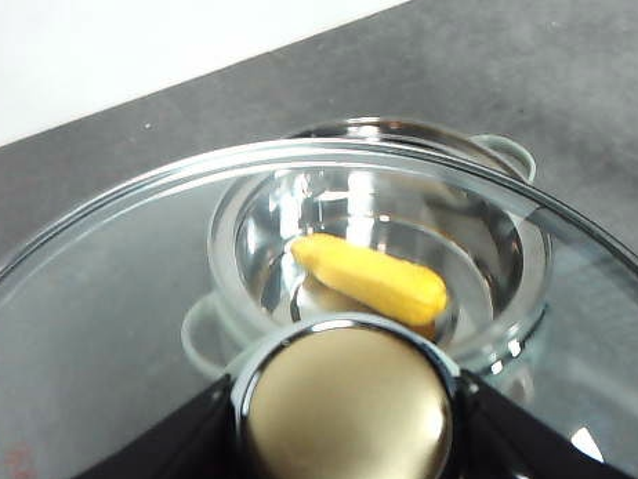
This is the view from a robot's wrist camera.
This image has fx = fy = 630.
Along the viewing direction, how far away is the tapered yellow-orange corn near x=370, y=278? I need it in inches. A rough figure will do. 18 in
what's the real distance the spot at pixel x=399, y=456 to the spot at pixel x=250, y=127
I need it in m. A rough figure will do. 0.67 m
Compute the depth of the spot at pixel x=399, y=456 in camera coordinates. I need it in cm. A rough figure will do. 10 cm
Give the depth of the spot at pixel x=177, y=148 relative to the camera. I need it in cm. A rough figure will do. 72 cm
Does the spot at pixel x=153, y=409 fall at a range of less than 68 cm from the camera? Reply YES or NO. YES
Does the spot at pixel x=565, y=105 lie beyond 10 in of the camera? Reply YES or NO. YES
